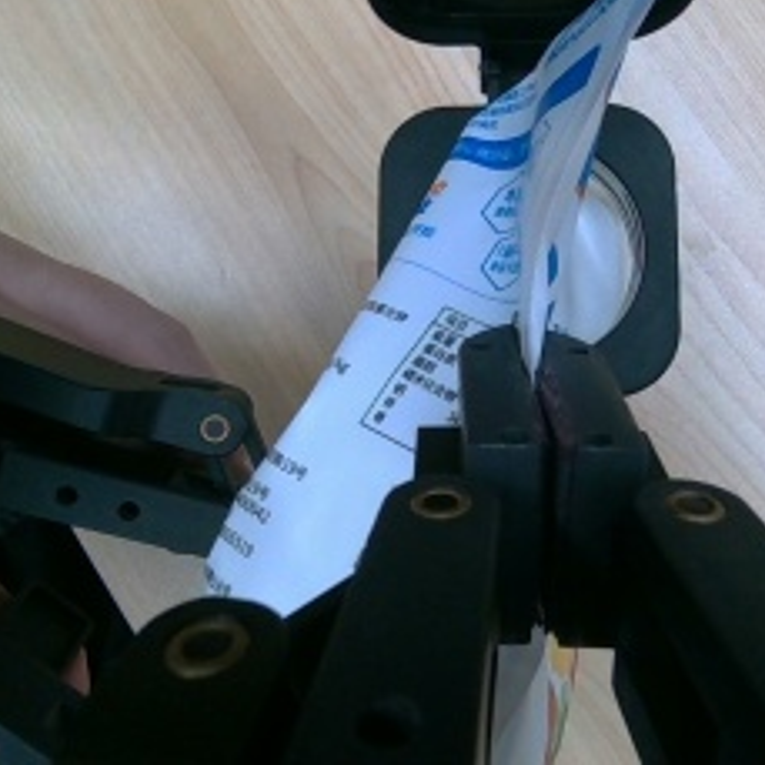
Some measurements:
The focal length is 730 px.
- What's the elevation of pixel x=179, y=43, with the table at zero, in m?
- 0.000 m
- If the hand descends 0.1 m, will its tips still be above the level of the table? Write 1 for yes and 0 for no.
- 1
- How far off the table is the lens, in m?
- 0.256 m
